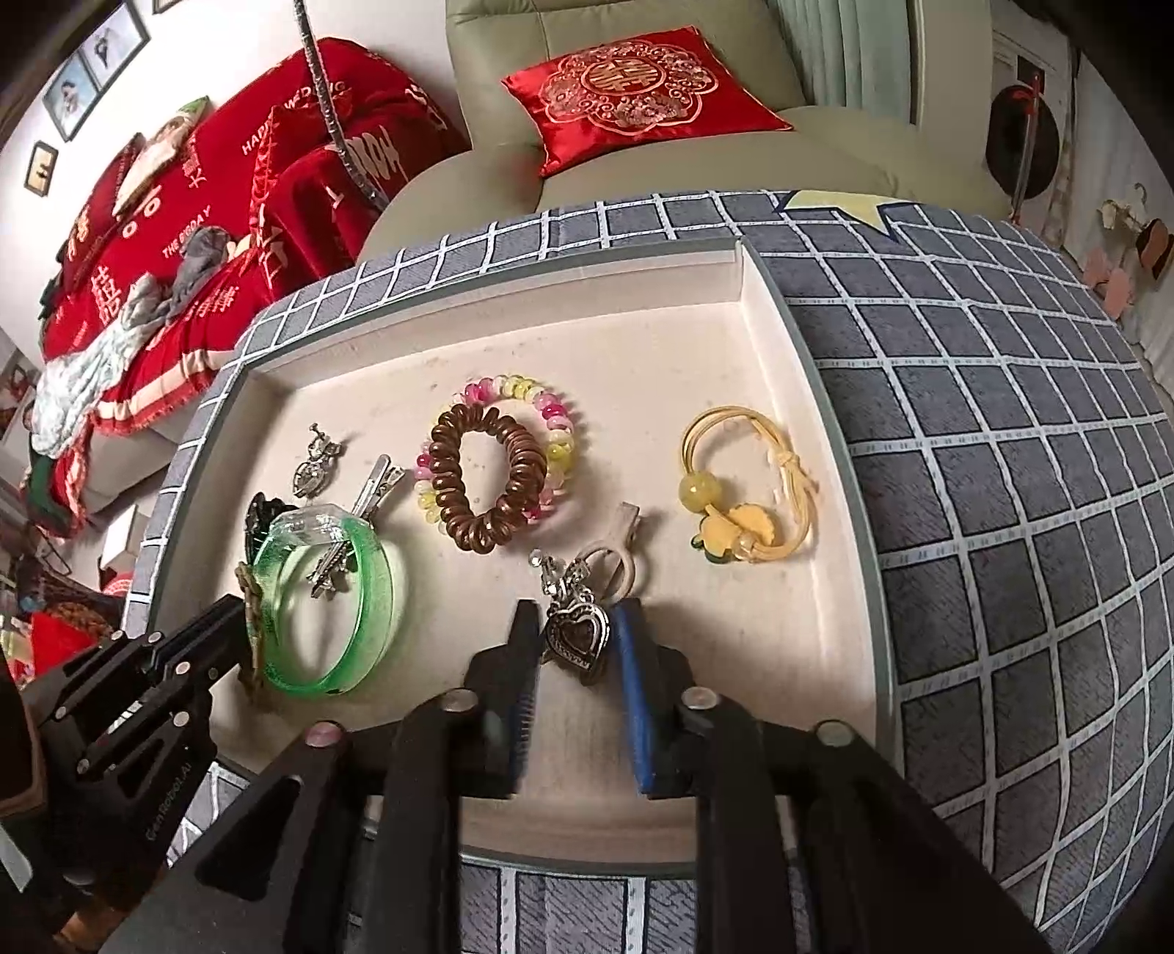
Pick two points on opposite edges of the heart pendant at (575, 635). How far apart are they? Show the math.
True size ≈ 2.0 cm
Opposite edges: (568, 668), (583, 602)
Size in the image = sqrt((583 - 568)^2 + (668 - 602)^2) = 68 px
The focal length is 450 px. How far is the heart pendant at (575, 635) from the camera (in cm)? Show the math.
Depth = focal length * true size / size in the image = 450 * 2.0 / 68 = 13.2 cm
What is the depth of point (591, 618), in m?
0.127
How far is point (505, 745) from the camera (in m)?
0.068
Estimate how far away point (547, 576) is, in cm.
13.6
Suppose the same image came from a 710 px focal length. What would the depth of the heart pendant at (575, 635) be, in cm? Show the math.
Depth = focal length * true size / size in the image = 710 * 2.0 / 68 = 20.9 cm
